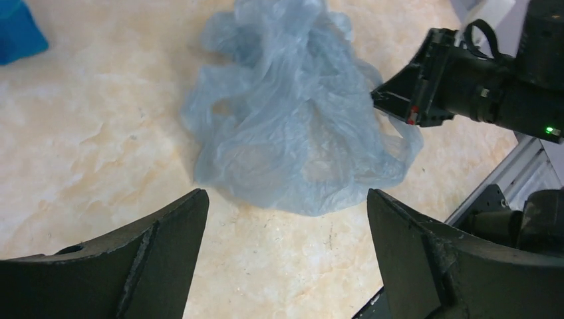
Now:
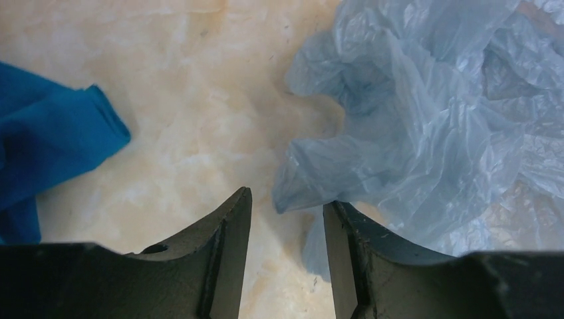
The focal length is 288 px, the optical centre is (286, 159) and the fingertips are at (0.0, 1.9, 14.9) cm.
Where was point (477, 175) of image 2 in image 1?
[294, 83]
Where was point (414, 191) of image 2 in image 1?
[266, 91]
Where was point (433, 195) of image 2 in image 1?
[275, 94]
